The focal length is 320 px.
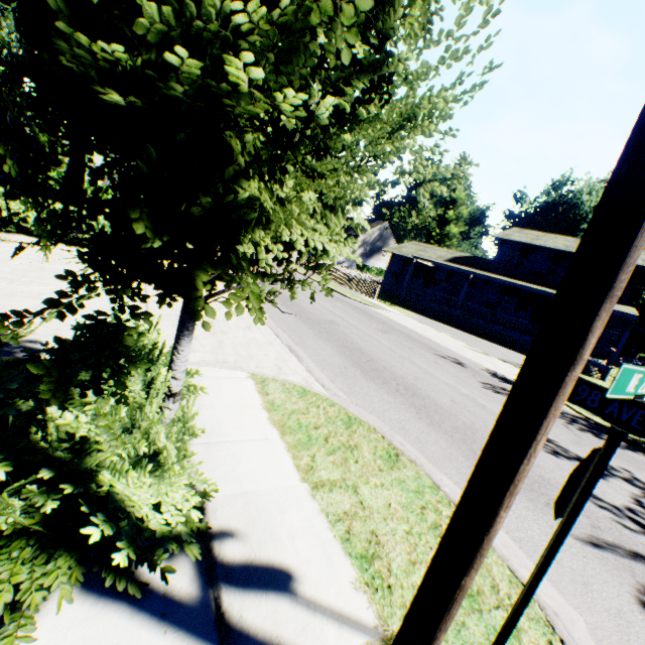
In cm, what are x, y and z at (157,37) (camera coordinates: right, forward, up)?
(-60, 117, 103)

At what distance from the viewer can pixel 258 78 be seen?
1.18 metres

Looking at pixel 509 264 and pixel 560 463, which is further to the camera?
pixel 509 264

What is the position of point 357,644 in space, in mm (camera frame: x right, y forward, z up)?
(250, 2316, -2313)

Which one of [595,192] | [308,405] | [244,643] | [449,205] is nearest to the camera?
[244,643]

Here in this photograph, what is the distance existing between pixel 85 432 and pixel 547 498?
6.37 meters

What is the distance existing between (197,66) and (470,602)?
4237 mm

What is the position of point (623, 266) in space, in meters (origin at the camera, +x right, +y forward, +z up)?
(1.21, 1.30, 0.22)

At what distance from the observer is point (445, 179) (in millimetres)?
68438

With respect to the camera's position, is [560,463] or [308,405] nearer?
[308,405]

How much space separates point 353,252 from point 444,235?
68.1 ft

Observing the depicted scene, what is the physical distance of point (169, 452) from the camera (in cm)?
276

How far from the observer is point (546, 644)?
2.73 meters

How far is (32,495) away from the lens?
82.5 inches

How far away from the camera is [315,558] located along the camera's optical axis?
2.86 m

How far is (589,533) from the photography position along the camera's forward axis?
14.9ft

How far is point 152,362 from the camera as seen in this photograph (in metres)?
3.12

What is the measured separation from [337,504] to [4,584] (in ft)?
8.73

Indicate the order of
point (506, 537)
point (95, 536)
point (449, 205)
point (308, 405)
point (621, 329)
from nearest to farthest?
1. point (95, 536)
2. point (506, 537)
3. point (308, 405)
4. point (621, 329)
5. point (449, 205)

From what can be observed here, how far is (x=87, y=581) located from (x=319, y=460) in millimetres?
2543

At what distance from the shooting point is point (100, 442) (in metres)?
2.50

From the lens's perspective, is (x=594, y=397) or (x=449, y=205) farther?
(x=449, y=205)

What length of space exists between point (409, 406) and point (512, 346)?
2043cm
